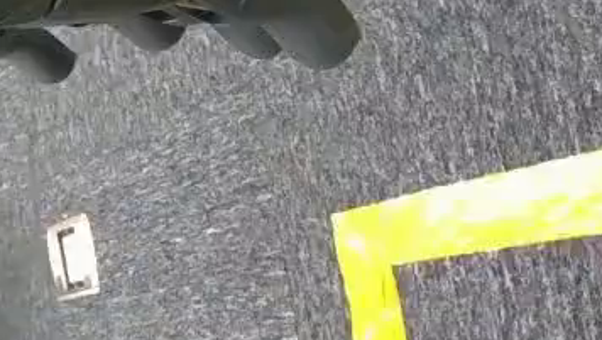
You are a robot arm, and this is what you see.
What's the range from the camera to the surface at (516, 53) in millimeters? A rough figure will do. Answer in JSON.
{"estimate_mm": 677}
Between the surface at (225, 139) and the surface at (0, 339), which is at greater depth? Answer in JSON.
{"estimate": "surface at (0, 339)"}
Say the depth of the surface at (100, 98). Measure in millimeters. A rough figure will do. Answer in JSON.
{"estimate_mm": 1008}
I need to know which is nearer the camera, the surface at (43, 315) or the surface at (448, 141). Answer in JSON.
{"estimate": "surface at (448, 141)"}
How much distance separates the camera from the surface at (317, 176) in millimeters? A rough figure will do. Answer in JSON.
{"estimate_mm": 790}
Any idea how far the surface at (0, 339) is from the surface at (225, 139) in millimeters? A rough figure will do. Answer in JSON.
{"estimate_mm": 603}
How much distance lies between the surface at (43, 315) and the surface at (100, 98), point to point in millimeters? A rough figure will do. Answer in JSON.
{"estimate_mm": 356}
